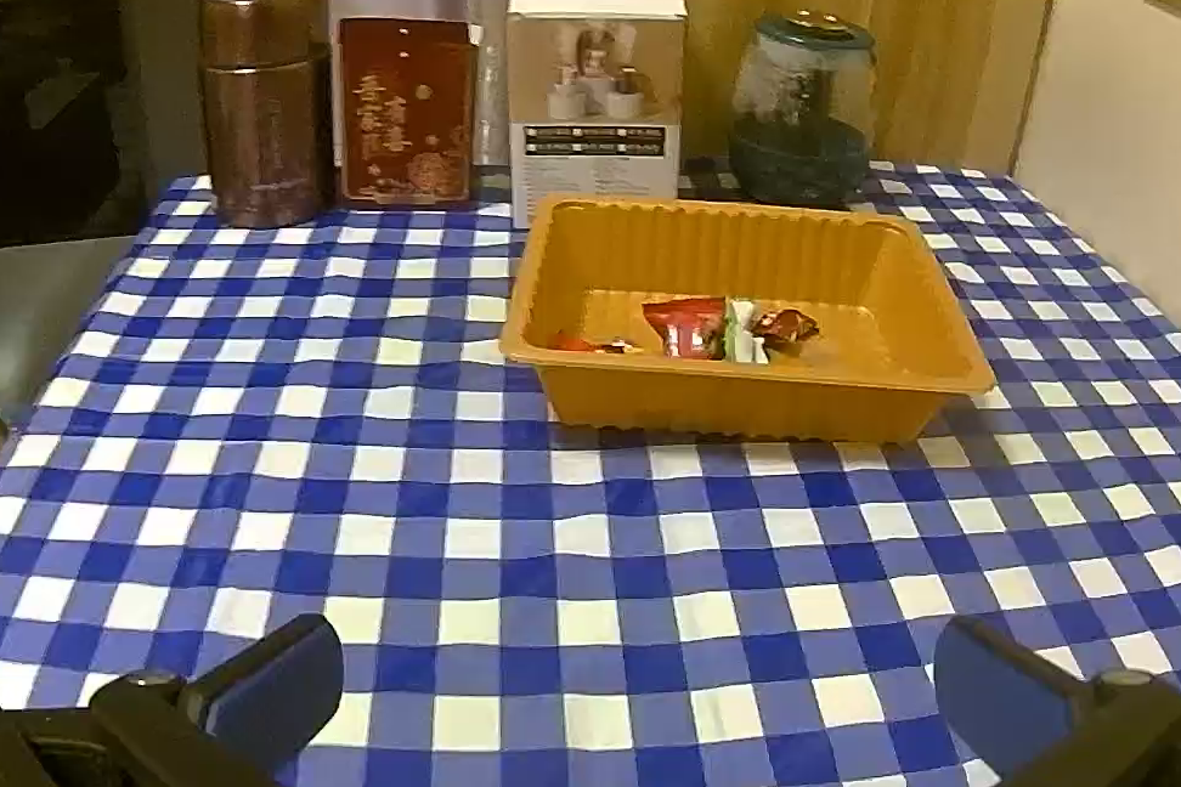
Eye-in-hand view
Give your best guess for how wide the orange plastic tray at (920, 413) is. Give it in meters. 0.28 m
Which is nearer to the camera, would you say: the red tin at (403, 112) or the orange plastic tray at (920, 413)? the orange plastic tray
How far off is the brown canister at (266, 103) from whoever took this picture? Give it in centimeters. 65 cm
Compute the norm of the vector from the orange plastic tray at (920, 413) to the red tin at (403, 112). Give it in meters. 0.47 m
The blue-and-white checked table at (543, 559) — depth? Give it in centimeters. 44 cm
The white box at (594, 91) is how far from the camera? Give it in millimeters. 670 mm
